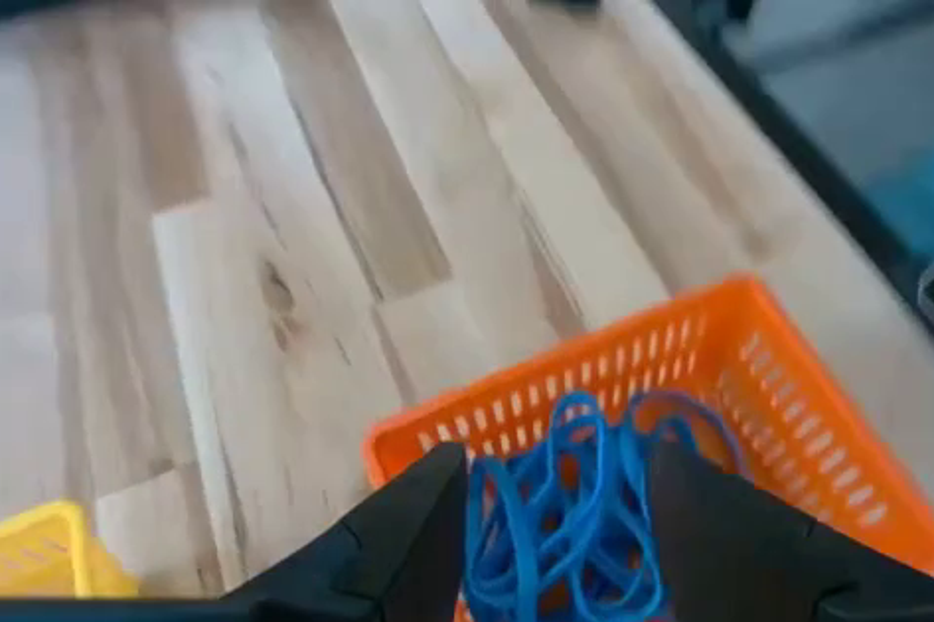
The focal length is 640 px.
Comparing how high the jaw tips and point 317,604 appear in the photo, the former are higher.
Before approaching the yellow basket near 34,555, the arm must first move 0.168 m left and 0.078 m down.
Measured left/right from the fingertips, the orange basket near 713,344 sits 0.071 m right.
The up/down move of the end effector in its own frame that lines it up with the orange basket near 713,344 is 0.024 m down.
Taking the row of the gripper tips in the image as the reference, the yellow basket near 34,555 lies below it.
